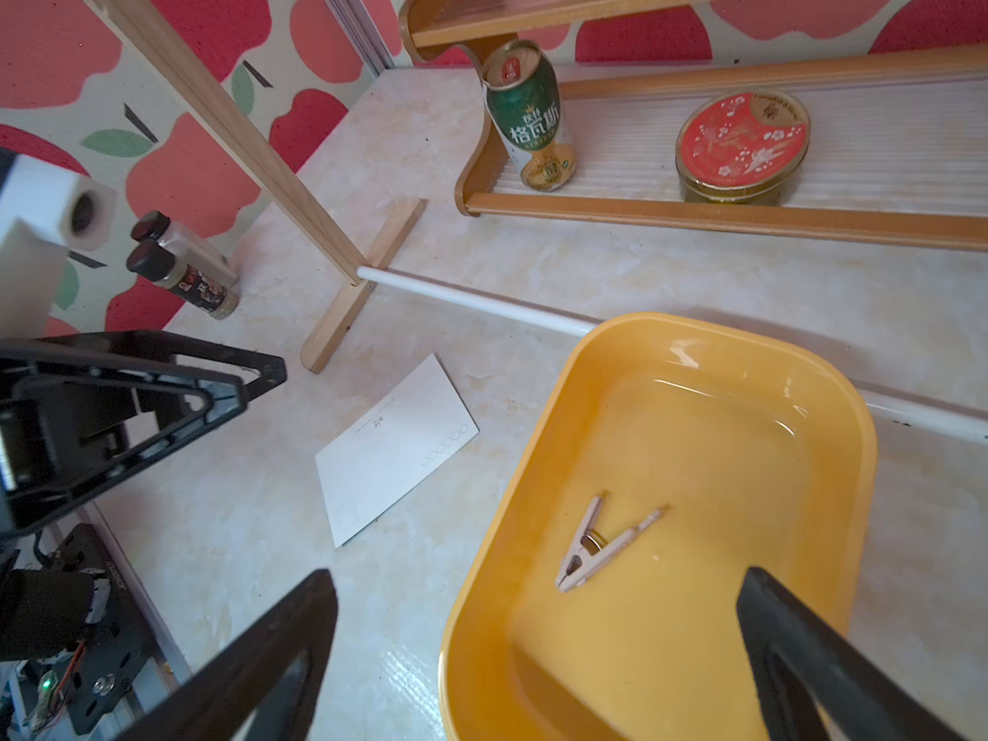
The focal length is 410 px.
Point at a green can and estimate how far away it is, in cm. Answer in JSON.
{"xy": [523, 104], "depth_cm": 35.4}
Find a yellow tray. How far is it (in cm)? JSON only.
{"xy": [700, 418], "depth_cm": 28.5}
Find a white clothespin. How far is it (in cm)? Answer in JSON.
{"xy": [581, 562], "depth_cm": 26.7}
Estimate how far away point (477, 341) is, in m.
0.388
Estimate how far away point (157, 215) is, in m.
0.500
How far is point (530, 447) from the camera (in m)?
0.250
